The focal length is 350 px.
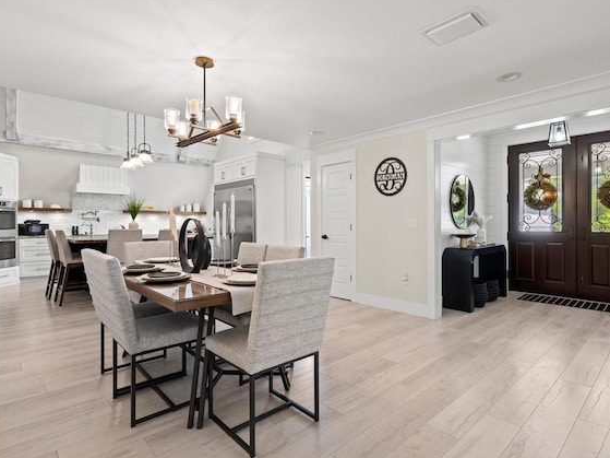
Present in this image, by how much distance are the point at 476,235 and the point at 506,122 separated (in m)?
2.15

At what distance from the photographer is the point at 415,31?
2.24 meters

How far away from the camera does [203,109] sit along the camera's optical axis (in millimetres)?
2898

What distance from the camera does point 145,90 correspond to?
3.25 metres

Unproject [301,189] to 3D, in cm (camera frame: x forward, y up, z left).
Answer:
(679, 77, 5)

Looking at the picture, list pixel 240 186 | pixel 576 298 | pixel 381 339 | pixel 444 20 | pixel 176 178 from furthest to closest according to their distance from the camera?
pixel 176 178 > pixel 240 186 > pixel 576 298 > pixel 381 339 > pixel 444 20

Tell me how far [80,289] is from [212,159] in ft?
14.8

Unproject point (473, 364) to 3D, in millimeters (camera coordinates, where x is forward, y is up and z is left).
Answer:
(2692, -1070, -1332)

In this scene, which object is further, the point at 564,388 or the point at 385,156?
the point at 385,156

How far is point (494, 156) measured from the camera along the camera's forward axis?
18.6ft

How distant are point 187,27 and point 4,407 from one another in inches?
102

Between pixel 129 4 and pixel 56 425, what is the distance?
238 centimetres

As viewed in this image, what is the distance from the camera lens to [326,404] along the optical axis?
2158mm

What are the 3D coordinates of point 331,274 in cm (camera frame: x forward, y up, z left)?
(187, -25, -14)

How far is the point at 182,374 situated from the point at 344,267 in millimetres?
3015

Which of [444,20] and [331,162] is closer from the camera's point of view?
[444,20]

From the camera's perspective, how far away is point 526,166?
5351mm

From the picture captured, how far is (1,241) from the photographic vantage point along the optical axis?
20.5 feet

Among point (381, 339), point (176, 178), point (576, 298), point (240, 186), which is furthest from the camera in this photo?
point (176, 178)

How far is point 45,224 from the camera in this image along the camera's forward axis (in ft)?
23.7

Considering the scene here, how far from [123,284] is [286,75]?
2057 mm

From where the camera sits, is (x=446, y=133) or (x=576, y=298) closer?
(x=446, y=133)

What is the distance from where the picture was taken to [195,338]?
2.21 metres
